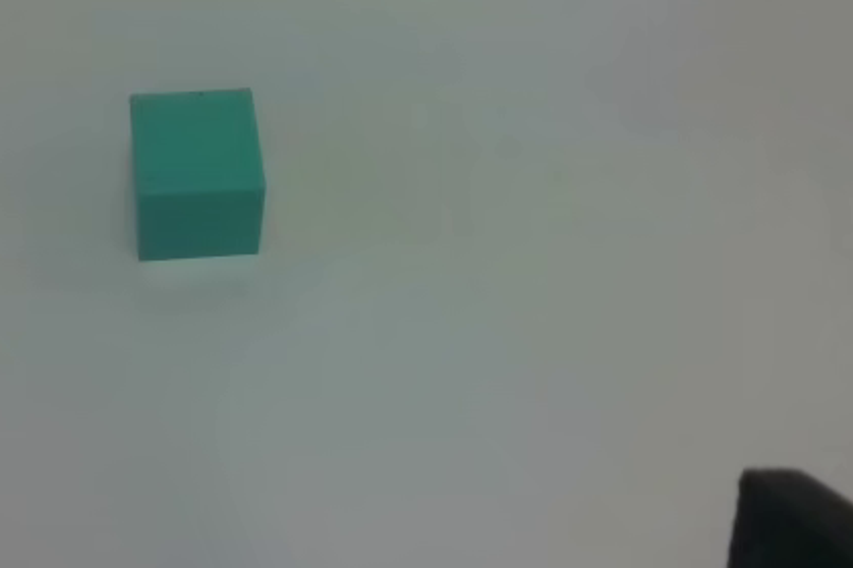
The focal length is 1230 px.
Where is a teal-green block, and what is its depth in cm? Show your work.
Position in the image: (196, 176)
Endpoints: (194, 93), (202, 257)
Size in the image = √((202 - 194)² + (257 - 93)²) = 164 px
Actual size ≈ 5.3 cm
Distance = focal length × actual size / size in the image = 1230 × 5.3 / 164 = 39.8 cm
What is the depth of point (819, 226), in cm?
43.4
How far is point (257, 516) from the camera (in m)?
0.355
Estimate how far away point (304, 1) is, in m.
0.477
